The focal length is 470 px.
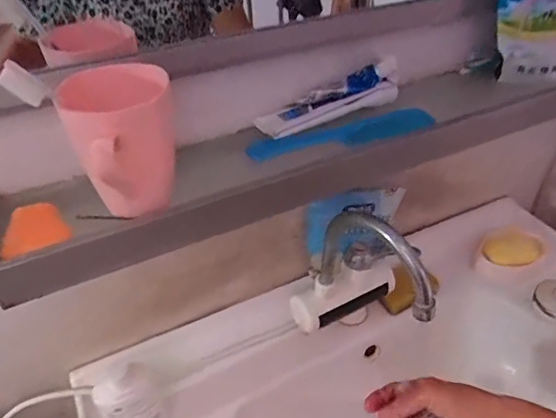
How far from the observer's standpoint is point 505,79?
1.930 ft

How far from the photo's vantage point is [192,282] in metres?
0.646

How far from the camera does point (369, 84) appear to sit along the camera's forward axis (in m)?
0.518

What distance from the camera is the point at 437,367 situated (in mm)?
729

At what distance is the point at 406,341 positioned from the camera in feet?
2.385

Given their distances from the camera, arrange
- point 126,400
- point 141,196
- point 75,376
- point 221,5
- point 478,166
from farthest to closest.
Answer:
point 221,5
point 478,166
point 75,376
point 126,400
point 141,196

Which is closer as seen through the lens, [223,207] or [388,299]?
[223,207]

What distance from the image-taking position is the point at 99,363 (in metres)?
0.627

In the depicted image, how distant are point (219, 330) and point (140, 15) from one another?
1.937 feet

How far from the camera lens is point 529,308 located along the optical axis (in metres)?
0.715

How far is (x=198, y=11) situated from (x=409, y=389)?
73.5 centimetres

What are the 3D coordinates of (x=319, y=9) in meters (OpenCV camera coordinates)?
(0.135, -0.649, 1.520)

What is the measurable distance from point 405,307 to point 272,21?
116.4 cm

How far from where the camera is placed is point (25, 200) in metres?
0.455

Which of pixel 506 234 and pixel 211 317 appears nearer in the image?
pixel 211 317

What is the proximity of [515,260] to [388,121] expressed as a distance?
373 mm

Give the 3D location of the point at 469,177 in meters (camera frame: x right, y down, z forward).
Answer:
(0.301, -0.049, 0.732)

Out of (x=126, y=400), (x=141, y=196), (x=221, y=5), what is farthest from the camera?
(x=221, y=5)

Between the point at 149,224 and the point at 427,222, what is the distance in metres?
0.580

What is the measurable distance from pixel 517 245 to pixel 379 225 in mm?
378

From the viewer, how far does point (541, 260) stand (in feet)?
2.385

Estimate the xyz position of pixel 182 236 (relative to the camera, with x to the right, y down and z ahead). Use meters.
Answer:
(-0.088, 0.026, 0.429)

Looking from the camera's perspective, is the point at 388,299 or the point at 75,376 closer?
the point at 75,376
